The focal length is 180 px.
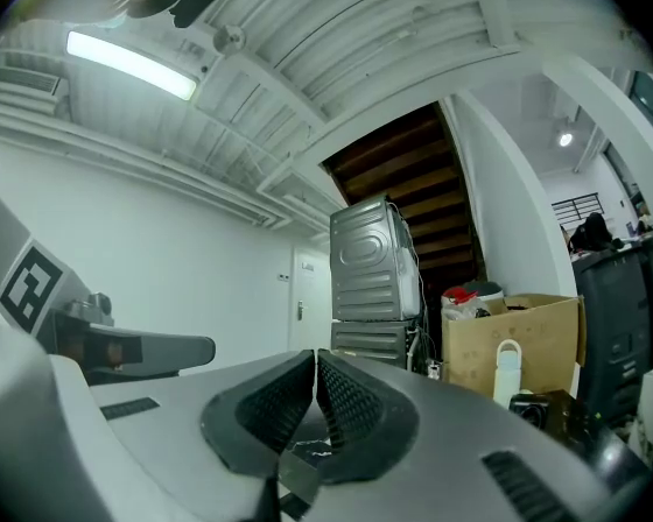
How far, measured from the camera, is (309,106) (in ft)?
3.763

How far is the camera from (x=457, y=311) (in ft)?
2.354

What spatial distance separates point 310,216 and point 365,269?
5.373 ft

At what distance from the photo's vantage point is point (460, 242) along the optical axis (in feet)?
6.119

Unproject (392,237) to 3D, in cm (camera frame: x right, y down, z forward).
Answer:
(41.0, -14.8, 105.8)

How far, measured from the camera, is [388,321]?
3.122ft

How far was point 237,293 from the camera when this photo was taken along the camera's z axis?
6.895 feet

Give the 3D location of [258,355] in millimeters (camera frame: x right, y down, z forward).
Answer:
(-922, 1304, 2135)

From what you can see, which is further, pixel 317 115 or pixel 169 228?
pixel 169 228

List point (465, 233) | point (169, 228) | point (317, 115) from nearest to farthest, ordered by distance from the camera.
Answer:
point (317, 115) → point (169, 228) → point (465, 233)

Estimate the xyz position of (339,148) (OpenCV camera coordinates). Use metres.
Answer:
(0.133, -1.050, 1.481)

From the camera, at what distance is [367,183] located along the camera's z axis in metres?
1.782

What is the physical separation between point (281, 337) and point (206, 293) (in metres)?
1.261

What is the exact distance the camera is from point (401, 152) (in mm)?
1529

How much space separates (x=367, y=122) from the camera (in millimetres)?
1224

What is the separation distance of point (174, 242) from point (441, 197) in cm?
299.2

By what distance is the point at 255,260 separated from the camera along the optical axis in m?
2.393

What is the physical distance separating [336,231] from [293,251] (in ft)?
5.702

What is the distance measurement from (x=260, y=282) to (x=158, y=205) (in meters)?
1.637

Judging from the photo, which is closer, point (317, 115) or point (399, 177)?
point (317, 115)

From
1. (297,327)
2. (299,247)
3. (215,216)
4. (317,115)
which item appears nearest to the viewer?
(317,115)

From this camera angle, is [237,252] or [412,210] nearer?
[412,210]

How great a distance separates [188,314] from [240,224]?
1354 mm
